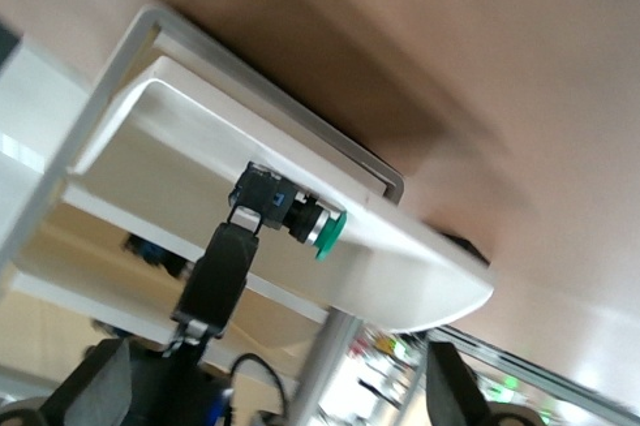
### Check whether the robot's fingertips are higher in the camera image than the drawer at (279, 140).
no

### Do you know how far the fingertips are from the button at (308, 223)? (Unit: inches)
7.4

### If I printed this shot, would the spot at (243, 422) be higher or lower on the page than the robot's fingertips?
lower

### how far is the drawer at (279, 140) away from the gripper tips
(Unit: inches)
5.1

